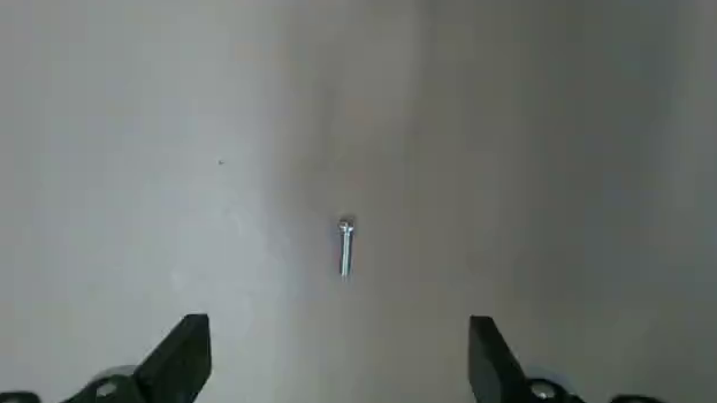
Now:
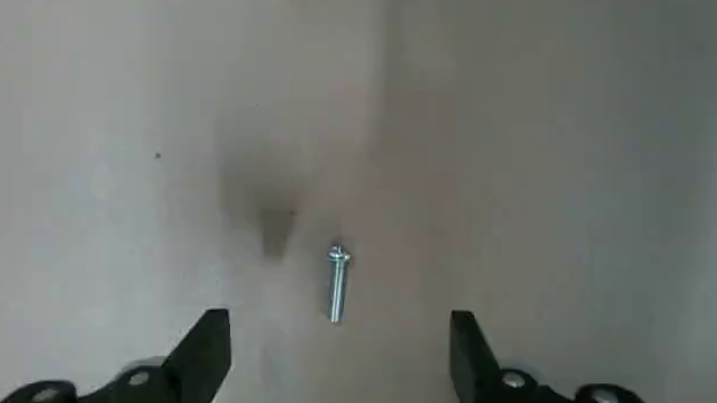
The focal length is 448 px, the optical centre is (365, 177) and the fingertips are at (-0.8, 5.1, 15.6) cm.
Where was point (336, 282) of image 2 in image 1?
[344, 248]
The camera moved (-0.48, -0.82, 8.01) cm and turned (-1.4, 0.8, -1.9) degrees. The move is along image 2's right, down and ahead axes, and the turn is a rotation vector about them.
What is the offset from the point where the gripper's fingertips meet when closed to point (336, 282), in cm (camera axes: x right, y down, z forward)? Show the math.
In image 1: (344, 248)
Lens distortion: small
With the camera's turn undone = (344, 248) rotated by (1.4, -0.8, 1.9) degrees = (336, 236)
Parallax in y = 236 - 282 = -46 px
Pixels from centre = 236 - 177 = 59 px
Depth = (focal length × move down - pixels from centre × move ahead) / parallax = (448 × (-0.82) - 59 × 8.01) / (-46) = (-367.36 - 472.59) / (-46) = -839.95 / (-46) = 18.3 cm
Right of the camera = (x - centre x) × depth / focal length = (336 - 365) × 18.3 / 448 = -1.2 cm
Down from the camera = (y - centre y) × depth / focal length = (282 - 177) × 18.3 / 448 = 4.3 cm
From the fingertips = (right, down, depth) - fingertips = (-1.2, 4.3, 18.3) - (-0.8, 5.1, 15.6) = (-0.4, -0.8, 2.7) cm
Between the fingers? no
